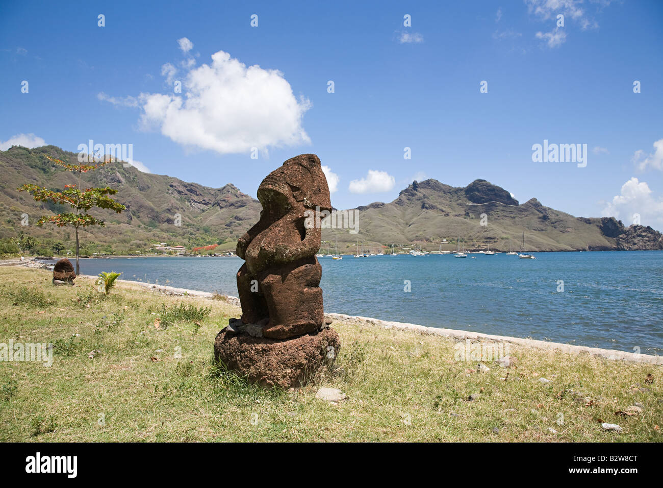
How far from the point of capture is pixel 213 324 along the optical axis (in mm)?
11656

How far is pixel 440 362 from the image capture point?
8.66 m

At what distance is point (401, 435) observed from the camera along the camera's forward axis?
15.3 ft

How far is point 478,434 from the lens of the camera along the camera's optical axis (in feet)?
15.9

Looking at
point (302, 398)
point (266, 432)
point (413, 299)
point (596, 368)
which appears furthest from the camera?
point (413, 299)

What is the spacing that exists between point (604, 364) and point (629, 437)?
5368 millimetres

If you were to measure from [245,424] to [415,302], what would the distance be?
22468mm

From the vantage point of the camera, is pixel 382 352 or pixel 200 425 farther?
pixel 382 352

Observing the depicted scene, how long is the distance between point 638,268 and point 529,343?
3366 inches

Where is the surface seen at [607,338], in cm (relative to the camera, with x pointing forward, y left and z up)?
(1571, -1212, -414)

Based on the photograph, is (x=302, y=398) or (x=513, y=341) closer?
(x=302, y=398)

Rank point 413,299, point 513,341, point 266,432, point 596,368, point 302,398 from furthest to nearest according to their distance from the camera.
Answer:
point 413,299, point 513,341, point 596,368, point 302,398, point 266,432

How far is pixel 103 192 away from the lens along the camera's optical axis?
24281 millimetres

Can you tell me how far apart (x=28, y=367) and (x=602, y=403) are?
10309 millimetres

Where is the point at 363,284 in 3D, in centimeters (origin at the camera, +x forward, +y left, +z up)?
(3978, -355, -451)

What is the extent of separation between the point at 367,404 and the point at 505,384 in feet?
10.5

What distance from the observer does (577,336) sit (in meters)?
16.0

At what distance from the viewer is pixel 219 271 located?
2586 inches

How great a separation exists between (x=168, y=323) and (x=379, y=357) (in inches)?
252

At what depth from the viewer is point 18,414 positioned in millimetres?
4832

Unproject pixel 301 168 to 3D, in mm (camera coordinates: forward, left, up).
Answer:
(6938, 589, 1460)

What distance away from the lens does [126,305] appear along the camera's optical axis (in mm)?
13453

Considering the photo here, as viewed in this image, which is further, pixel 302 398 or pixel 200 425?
pixel 302 398
